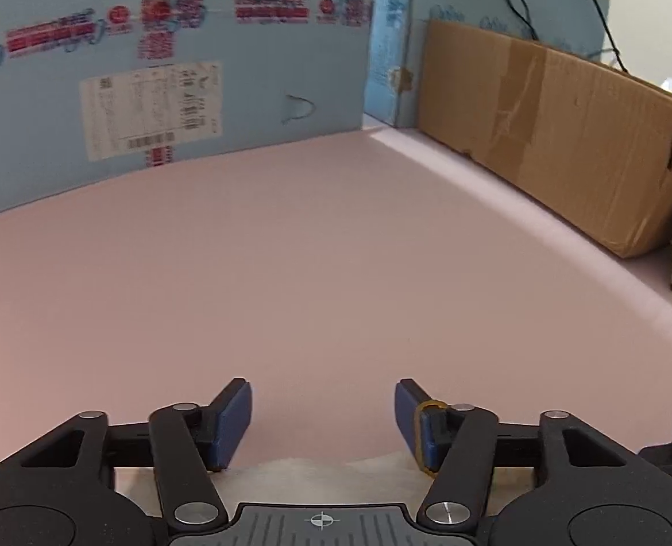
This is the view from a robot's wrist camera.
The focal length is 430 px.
- distance camera to the pink table at pixel (294, 261): 10.3 inches
- camera depth of the white bag at pixel (312, 479): 5.4 inches
- the tall light blue printed box at pixel (139, 77) camera distance: 12.2 inches
- distance from camera to the brown cardboard box at pixel (570, 129): 12.2 inches
- nearer item, point (333, 414) vs point (330, 167): point (333, 414)
- nearer to lens (point (101, 372) / point (624, 324)): point (101, 372)
- camera depth of point (352, 387): 7.4 inches
- depth reading for point (622, 411): 7.1 inches
